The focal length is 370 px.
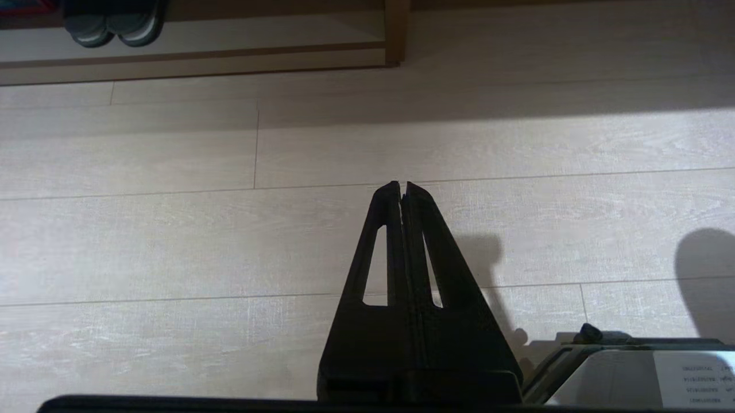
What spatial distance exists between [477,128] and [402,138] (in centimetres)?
14.7

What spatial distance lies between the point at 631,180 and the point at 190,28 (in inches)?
34.64

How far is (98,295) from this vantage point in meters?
0.654

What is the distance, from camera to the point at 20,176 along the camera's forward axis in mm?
719

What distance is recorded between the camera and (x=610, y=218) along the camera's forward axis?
66.7 centimetres

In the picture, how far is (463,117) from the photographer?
2.386 feet

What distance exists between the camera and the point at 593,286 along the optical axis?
0.637 m

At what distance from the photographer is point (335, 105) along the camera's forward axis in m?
0.743

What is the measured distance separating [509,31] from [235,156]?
61.7 cm

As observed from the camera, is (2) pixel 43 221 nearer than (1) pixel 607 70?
Yes

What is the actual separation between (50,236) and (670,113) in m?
1.199

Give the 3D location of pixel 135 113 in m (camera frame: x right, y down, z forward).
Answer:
(-0.472, -0.196, 0.750)

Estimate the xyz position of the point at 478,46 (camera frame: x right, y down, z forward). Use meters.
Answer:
(0.225, -0.338, 0.768)

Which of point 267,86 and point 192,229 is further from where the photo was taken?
point 267,86

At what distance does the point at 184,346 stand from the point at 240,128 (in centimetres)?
41.2

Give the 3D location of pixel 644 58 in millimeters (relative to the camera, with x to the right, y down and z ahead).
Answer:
(558, -306, 748)

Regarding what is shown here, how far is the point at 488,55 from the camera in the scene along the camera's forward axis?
76.1 centimetres

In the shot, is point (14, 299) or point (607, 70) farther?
point (607, 70)

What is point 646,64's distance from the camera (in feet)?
2.442

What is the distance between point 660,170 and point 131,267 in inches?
38.84

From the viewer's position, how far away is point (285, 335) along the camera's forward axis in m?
0.628
